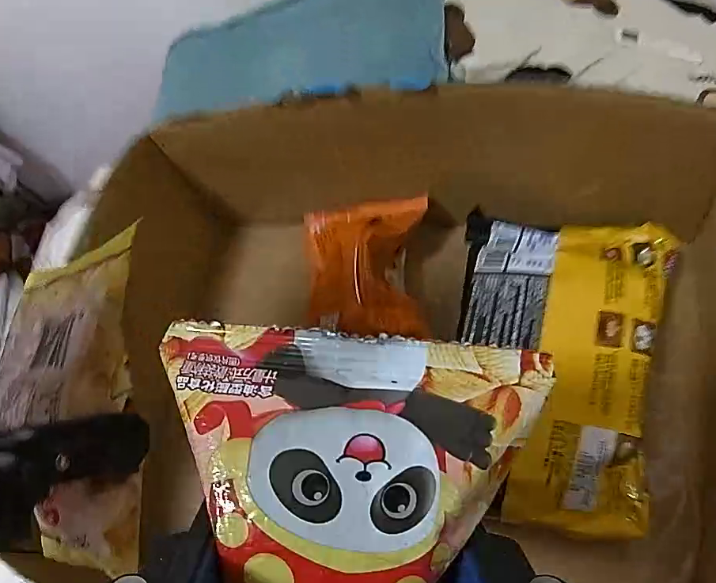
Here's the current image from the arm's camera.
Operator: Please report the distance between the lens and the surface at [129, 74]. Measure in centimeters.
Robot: around 122.6 centimeters
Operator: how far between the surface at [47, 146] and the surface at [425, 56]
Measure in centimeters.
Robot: around 150.6 centimeters
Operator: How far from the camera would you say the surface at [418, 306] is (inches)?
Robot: around 11.2 inches
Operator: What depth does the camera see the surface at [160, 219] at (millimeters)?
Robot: around 295 millimeters
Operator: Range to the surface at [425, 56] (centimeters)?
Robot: around 83.6 centimeters
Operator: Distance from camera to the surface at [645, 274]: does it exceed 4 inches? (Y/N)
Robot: Y
